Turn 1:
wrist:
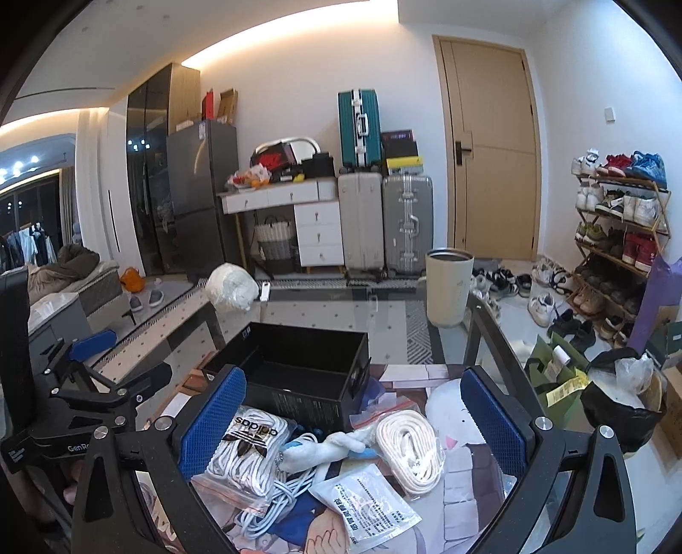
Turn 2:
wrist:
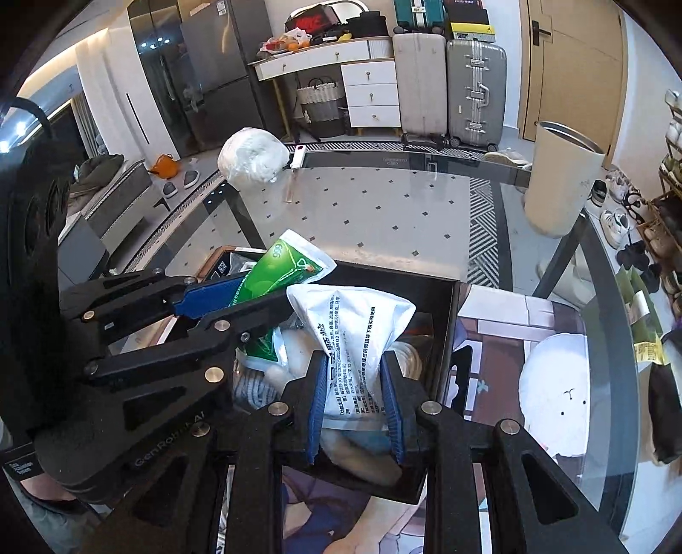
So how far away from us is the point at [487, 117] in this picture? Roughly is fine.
111 cm
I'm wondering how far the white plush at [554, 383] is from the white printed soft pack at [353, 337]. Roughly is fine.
17 cm
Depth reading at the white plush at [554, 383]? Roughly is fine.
15 cm
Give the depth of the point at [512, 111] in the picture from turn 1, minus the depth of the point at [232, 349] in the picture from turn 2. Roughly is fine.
146 cm
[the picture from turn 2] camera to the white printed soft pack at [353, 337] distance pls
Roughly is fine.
12 cm
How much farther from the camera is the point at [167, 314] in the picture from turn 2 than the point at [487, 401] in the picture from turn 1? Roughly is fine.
4 cm
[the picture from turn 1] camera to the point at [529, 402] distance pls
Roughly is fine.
26 cm
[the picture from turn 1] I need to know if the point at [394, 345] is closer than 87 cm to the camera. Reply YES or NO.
YES
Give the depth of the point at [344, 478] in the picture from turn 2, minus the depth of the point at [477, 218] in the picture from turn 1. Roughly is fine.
-195 cm
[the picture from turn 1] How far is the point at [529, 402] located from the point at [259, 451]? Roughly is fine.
32 cm
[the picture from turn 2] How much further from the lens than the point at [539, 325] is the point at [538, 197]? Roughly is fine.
4 cm
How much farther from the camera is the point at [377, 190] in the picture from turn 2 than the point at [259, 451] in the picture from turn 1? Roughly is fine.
16 cm
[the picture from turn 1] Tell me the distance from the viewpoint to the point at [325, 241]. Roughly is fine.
188 cm
